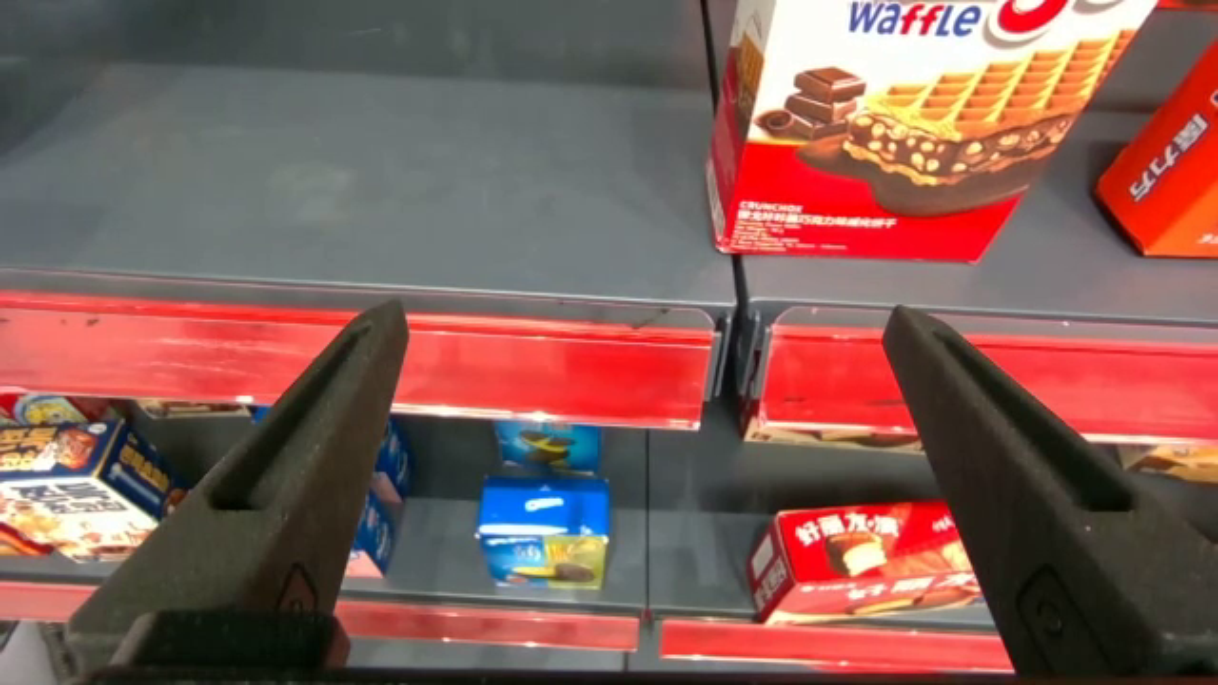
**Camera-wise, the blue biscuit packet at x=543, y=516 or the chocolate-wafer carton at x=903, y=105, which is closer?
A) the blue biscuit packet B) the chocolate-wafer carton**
B)

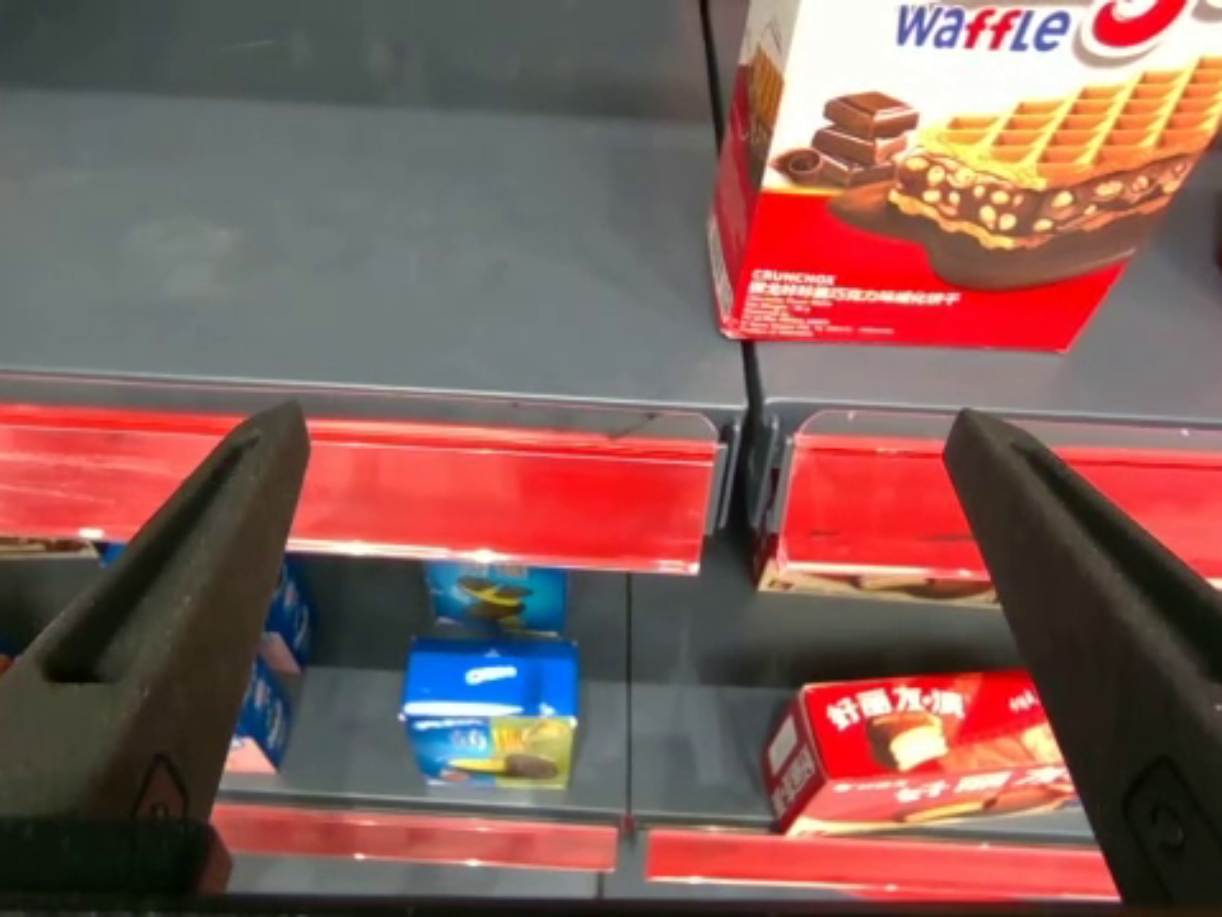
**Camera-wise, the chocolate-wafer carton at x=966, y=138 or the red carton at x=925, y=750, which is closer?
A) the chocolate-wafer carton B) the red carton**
A)

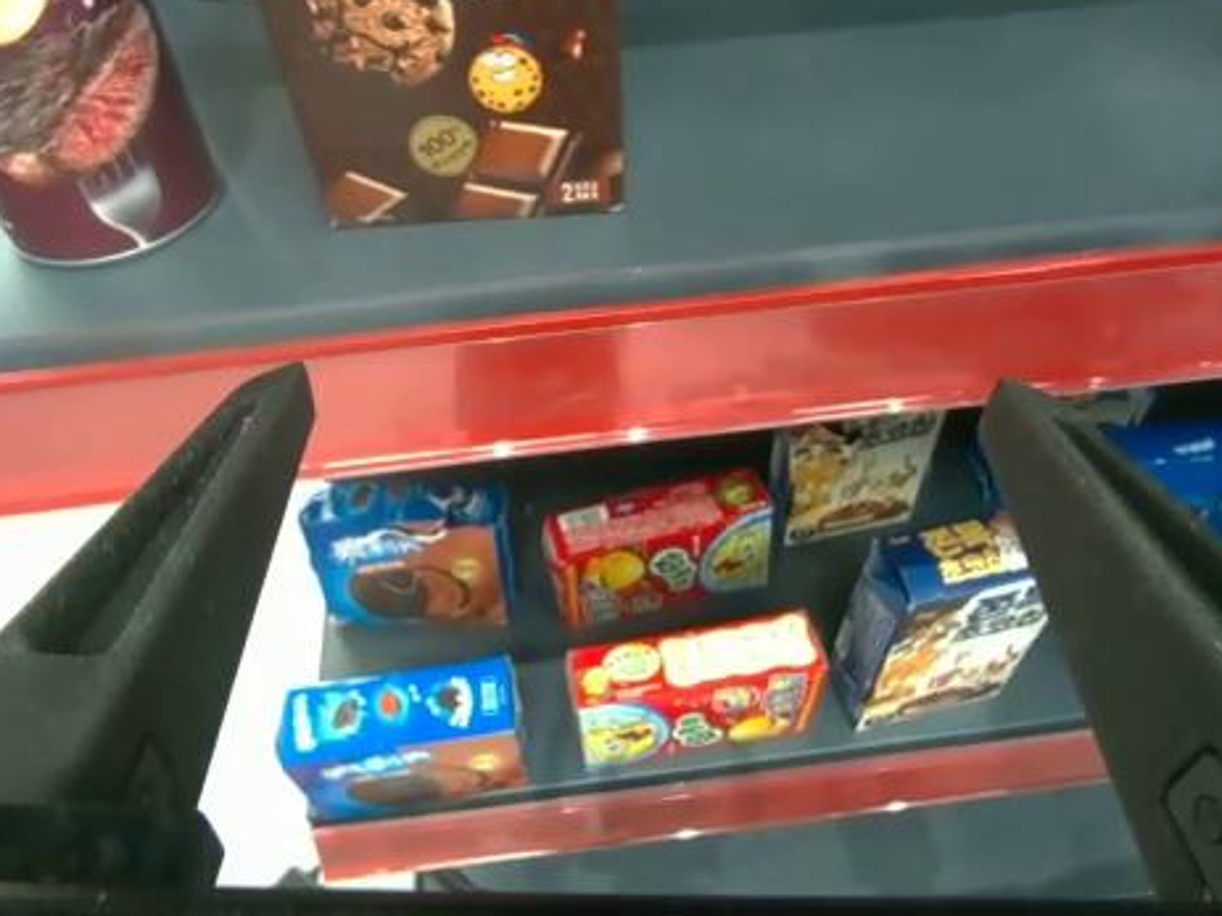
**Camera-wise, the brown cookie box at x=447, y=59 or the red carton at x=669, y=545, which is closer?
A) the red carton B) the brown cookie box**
B)

